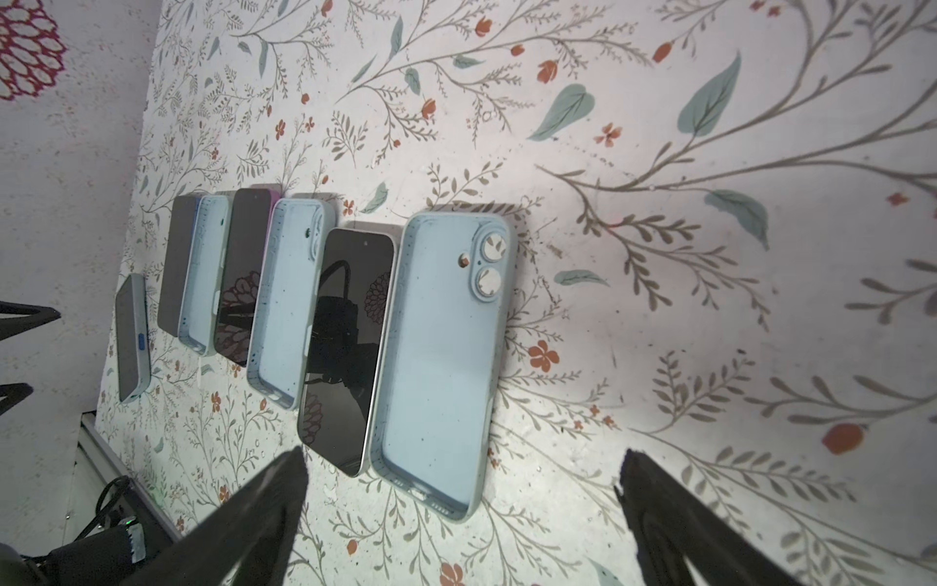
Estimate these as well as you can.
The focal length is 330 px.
Q1. Which of these two is farther away from the gripper's fingertips: the bare phone seen at column 187, row 202 or the light blue case seen at column 444, row 343?
A1. bare phone

Q2. The light blue case seen at column 444, row 343 is the destination. Which way should the phone case seen at column 210, row 239 be pushed: left or right?
A2. right

Q3. In the image, does the light blue case seen at column 444, row 343 appear up or down from the phone case seen at column 210, row 239?
A3. down

Q4. If the robot picked up the light blue case seen at column 444, row 343 and carried it to the phone case seen at column 210, row 239, would that object end up farther from the camera or closer to it than where it started?
A4. farther

